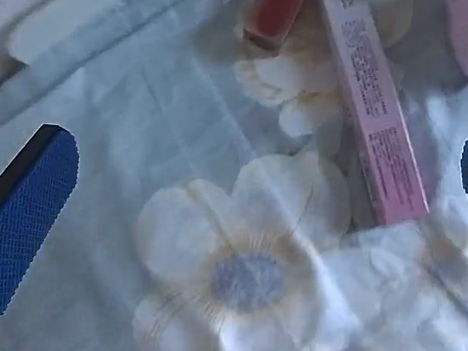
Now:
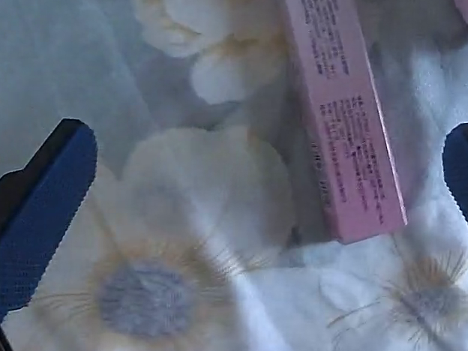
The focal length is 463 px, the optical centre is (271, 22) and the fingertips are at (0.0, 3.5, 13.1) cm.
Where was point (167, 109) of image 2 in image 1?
[262, 142]
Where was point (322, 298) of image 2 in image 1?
[372, 268]
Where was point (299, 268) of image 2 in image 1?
[356, 247]
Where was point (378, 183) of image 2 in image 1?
[408, 185]
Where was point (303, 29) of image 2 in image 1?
[355, 84]
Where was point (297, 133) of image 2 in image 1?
[352, 154]
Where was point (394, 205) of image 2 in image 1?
[420, 200]
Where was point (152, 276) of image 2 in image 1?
[254, 261]
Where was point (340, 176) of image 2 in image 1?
[383, 181]
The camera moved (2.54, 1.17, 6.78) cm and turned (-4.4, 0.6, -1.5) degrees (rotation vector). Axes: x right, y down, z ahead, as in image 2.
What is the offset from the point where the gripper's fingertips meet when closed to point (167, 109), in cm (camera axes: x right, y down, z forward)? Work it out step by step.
Same point in image 1: (262, 142)
Lens distortion: small
Without the rotation = (262, 142) rotated by (4.4, -0.6, 1.5) degrees = (255, 104)
Shift in x = 255 - 167 = 88 px
Pixels from centre = 255 - 271 = -16 px
Depth = (focal length * move right - pixels from centre * move ahead) / shift = (463 * 2.54 - (-16) * 6.78) / 88 = (1176.02 - (-108.48)) / 88 = 1284.5 / 88 = 14.6 cm
Right of the camera = (x - centre x) * depth / focal length = (167 - 271) * 14.6 / 463 = -3.3 cm
Down from the camera = (y - centre y) * depth / focal length = (109 - 22) * 14.6 / 463 = 2.7 cm
Offset = (right, down, depth) - fingertips = (-3.3, 2.7, 14.6) - (0.0, 3.5, 13.1) = (-3.3, -0.8, 1.5) cm
Would the fingertips close on that exact spot? no
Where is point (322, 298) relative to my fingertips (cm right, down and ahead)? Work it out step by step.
Same point in image 1: (372, 268)
Lens distortion: too large to triangulate
Depth by eye: about 12.9 cm
Right of the camera: about 1.7 cm
Down from the camera: about 8.9 cm
Offset = (right, down, depth) - fingertips = (1.7, 8.9, 12.9) - (0.0, 3.5, 13.1) = (1.7, 5.4, -0.2) cm
Would the fingertips close on that exact spot? no
